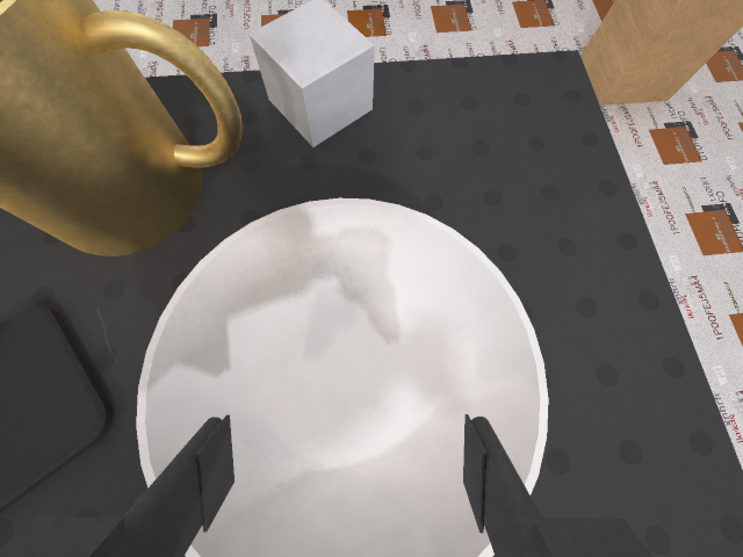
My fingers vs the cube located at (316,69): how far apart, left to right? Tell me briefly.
2.0cm left, more or less.
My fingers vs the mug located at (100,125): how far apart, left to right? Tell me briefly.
8.8cm left, more or less.
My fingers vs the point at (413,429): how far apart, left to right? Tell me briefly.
2.5cm right, more or less.
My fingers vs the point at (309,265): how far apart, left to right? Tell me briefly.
2.3cm left, more or less.
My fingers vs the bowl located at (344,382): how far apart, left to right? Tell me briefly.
0.6cm left, more or less.
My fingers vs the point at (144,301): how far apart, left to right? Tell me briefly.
10.4cm left, more or less.
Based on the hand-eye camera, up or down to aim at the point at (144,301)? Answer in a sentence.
Move the hand up.
